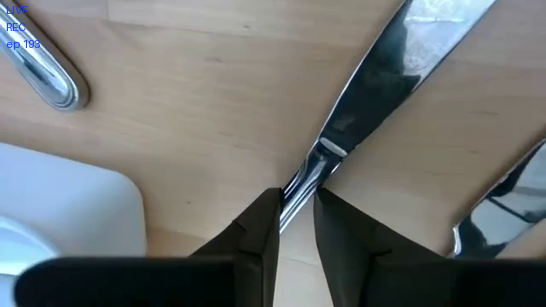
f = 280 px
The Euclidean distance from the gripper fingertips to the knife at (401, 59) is 6.1 cm.
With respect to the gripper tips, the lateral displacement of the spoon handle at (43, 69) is 9.5 cm left.
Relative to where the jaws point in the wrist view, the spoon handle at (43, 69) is 4.9 cm up.
